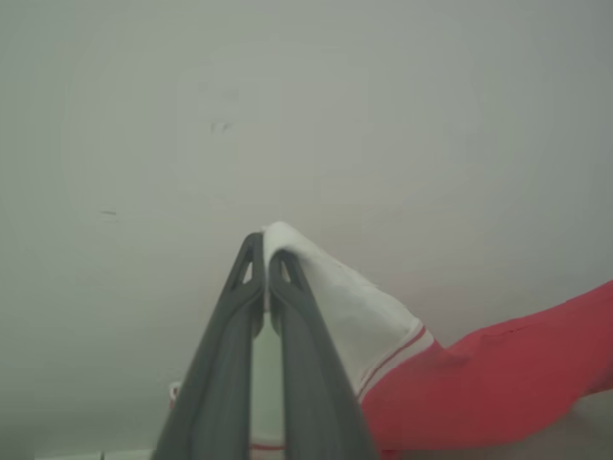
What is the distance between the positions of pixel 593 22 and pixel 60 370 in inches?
30.94

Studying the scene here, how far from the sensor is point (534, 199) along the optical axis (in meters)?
0.436

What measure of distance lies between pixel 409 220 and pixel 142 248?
32.1 cm

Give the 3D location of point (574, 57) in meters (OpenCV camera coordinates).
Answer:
(0.326, -0.209, 0.381)

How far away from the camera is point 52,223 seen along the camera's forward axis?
0.302m

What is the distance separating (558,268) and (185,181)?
54.6cm

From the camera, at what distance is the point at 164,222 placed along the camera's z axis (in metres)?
0.330

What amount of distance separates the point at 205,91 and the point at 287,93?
0.084 meters

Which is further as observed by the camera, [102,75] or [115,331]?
[115,331]

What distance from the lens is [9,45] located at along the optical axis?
0.800ft

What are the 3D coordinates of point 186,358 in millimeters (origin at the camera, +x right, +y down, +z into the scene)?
(-155, 166, 394)

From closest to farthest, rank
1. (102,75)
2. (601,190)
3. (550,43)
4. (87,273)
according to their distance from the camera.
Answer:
(102,75) → (87,273) → (550,43) → (601,190)

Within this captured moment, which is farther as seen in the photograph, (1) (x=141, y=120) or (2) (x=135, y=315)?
(2) (x=135, y=315)

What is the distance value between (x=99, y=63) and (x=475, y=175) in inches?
17.16

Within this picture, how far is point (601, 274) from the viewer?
1.699 feet

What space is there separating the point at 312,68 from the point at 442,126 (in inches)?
6.59

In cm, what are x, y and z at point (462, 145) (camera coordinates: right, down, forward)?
(18.7, -10.1, 38.4)

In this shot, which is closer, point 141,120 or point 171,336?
point 141,120

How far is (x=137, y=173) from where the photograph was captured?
307 millimetres

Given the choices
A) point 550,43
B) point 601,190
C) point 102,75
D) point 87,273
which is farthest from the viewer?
point 601,190

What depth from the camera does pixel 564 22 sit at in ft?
1.197

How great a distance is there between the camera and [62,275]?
1.056ft

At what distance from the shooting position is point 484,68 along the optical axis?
1.176 feet
